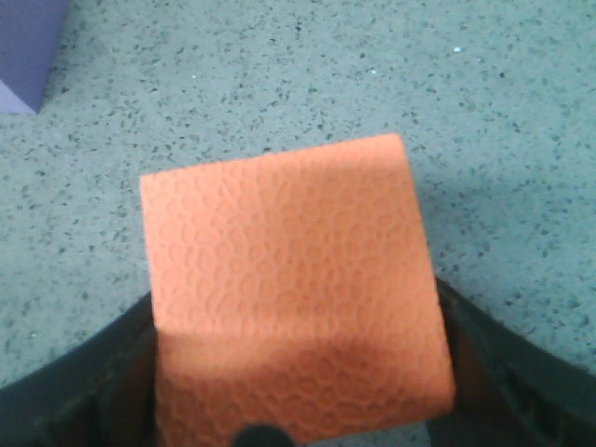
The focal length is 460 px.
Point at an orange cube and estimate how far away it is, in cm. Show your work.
Position in the image: (293, 290)
Opposite edges: (153, 320), (433, 274)
Span in pixels = √((433 - 153)² + (320 - 274)²) = 284 px
Physical span ≈ 5.6 cm
Distance = focal length × physical span / span in pixels = 460 × 5.6 / 284 = 9.1 cm
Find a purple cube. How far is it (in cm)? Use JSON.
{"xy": [28, 47], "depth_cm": 17.2}
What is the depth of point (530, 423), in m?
0.069
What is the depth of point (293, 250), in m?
0.093
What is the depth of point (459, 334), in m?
0.088
